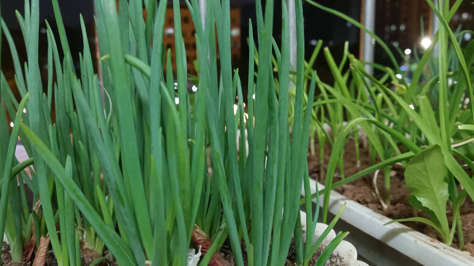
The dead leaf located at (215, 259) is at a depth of 11 in.
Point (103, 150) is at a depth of 9 in.
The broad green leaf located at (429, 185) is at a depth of 13 in.
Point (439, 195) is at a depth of 13 in.
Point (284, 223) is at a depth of 10 in.
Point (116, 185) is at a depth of 9 in.
